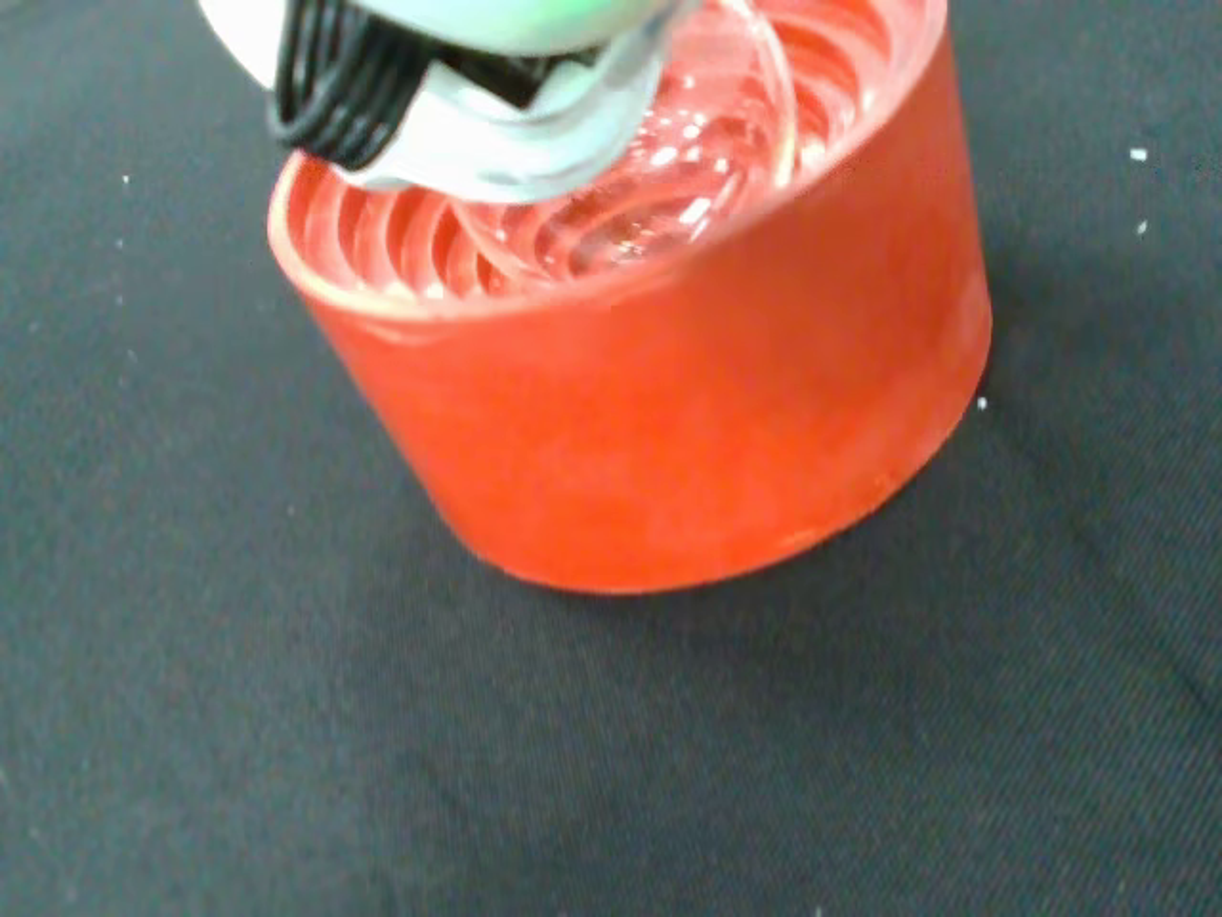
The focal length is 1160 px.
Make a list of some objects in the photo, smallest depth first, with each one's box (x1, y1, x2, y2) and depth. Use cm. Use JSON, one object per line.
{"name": "red plastic bowl", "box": [269, 0, 991, 592], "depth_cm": 13.7}
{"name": "clear plastic cup", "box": [454, 0, 796, 283], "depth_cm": 16.6}

